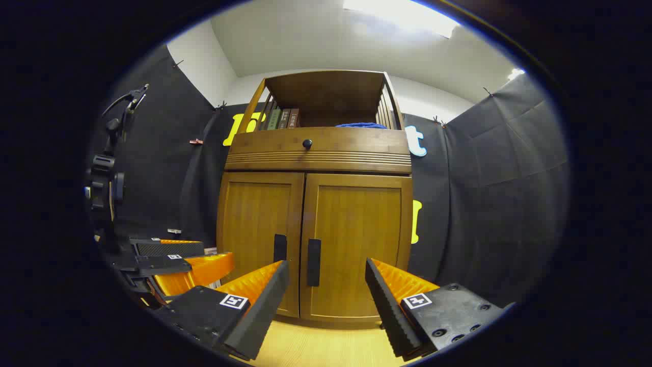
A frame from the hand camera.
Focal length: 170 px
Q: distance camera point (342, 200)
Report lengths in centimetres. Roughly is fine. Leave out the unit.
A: 40
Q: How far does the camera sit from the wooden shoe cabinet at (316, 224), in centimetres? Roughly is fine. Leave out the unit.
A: 39
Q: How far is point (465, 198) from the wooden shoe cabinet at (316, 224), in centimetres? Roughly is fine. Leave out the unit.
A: 104
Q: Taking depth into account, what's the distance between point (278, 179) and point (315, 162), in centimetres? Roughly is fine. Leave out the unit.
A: 11
